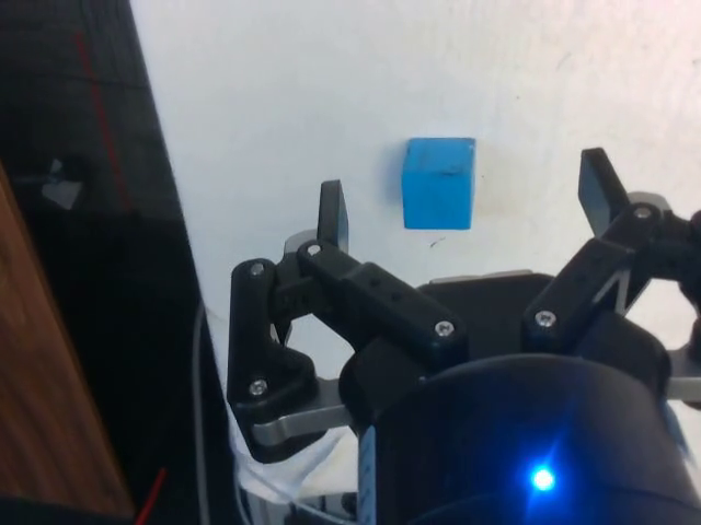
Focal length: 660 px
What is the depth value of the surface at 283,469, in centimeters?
79.7 centimeters
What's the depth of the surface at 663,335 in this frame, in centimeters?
56.6 centimeters
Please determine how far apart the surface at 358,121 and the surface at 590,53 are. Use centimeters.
16.6 centimeters
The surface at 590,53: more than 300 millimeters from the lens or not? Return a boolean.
True
